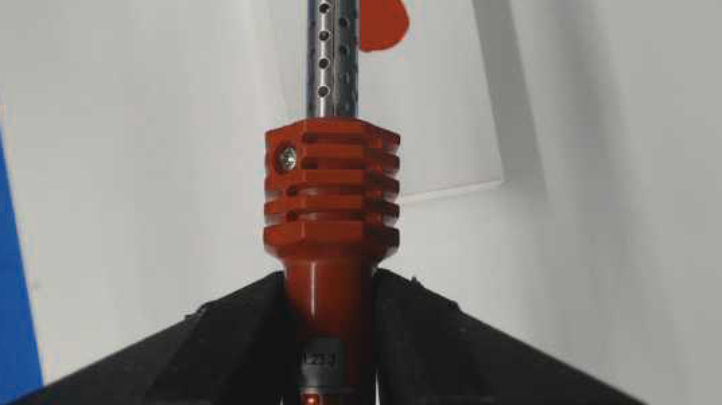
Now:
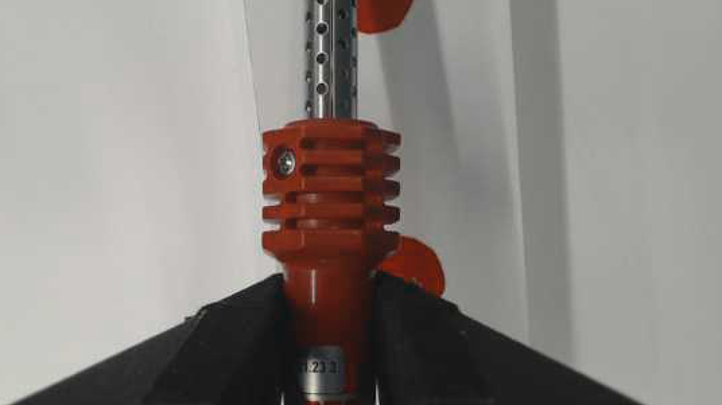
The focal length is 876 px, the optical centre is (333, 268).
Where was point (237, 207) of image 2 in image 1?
[228, 26]
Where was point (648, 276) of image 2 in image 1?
[576, 58]
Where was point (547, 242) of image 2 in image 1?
[487, 36]
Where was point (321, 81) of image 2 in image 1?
moved
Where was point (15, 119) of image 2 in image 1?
out of view
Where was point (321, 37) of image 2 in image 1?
moved
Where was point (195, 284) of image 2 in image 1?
[195, 93]
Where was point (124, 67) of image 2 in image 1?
out of view
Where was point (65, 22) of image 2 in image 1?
out of view
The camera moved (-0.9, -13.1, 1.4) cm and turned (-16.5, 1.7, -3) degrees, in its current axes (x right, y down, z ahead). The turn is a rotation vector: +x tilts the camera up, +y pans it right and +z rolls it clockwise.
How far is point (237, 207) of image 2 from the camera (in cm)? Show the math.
Match in image 1: (228, 26)
Lens distortion: small
With the camera's turn undone = (228, 26) rotated by (16.5, -1.7, 3) degrees = (207, -287)
Disparity in y = -287 - 207 = -494 px
Pixels from centre = -287 - 268 = -555 px
Depth = (focal length · move down - pixels from centre · move ahead) / disparity = (876 · (-13.1) - (-555) · 1.4) / (-494) = (-11475.6 - (-777)) / (-494) = -10698.6 / (-494) = 21.7 cm
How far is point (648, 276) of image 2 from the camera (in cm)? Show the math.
Match in image 1: (576, 58)
Lens distortion: small
With the camera's turn undone = (576, 58) rotated by (16.5, -1.7, 3) degrees = (594, -219)
Disparity in y = -219 - 276 = -495 px
Pixels from centre = -219 - 268 = -487 px
Depth = (focal length · move down - pixels from centre · move ahead) / disparity = (876 · (-13.1) - (-487) · 1.4) / (-495) = (-11475.6 - (-681.8)) / (-495) = -10793.8 / (-495) = 21.8 cm
